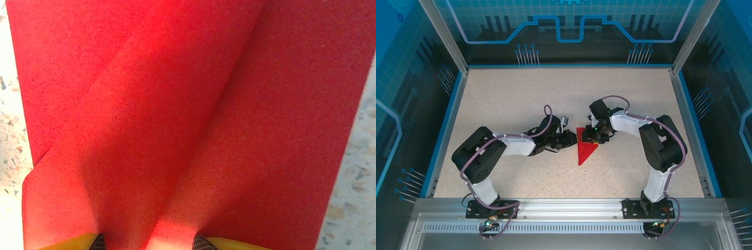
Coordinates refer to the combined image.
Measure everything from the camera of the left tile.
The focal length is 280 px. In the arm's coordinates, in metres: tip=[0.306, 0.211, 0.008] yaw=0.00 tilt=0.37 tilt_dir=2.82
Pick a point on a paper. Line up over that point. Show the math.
Paper: at (156, 112)
Spot straight below the gripper: (155, 244)
Gap right in the picture ≈ 0.002 m
Gap up in the picture ≈ 0.047 m
Picture right, in the arm's axes = (cos(yaw), sin(yaw)) = (cos(0.00), sin(0.00)) = (1.000, 0.000)
Picture up, in the arm's axes = (-sin(yaw), cos(yaw)) = (0.000, 1.000)
Move = gap right · picture right + gap up · picture up = 0.002 · (1.000, 0.000) + 0.047 · (0.000, 1.000) = (0.002, 0.047) m
New position = tip + move = (0.306, 0.211) + (0.002, 0.047) = (0.308, 0.258) m
Distance to move = √(0.002² + 0.047²) = 0.047 m
Lined up before the move (within 0.02 m)? 0.047 ≥ 0.02, so no
